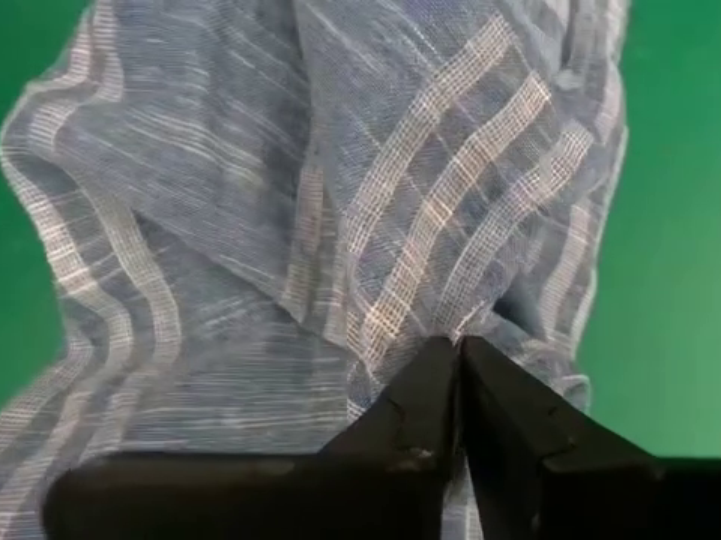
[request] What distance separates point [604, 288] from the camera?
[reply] Its depth is about 18.3 centimetres.
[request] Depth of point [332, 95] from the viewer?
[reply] About 12.0 centimetres.
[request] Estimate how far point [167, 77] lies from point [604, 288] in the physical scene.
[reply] Looks like 16.6 centimetres.
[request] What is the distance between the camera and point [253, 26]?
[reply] 13.6 centimetres.
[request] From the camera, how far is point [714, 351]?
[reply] Roughly 17.5 centimetres from the viewpoint.
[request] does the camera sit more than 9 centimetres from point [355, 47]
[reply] Yes
